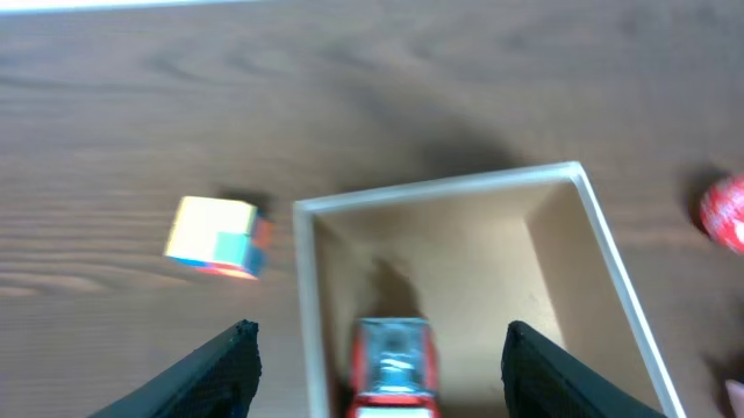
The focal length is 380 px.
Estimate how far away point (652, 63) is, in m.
0.40
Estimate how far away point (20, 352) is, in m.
0.30
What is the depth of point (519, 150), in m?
0.36
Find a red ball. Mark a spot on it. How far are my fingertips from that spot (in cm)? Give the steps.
Where the fingertips would meet: at (370, 343), depth ≈ 9.5 cm
Red ball: at (722, 204), depth ≈ 29.6 cm
Forward = object depth - fingertip depth = 29.6 - 9.5 = 20.1 cm
Right of the fingertips ≈ 27.6 cm
Down from the fingertips ≈ -3.8 cm
Distance = sqrt(forward^2 + right^2 + down^2) = sqrt(20.1^2 + 27.6^2 + (-3.8)^2) = 34.4 cm
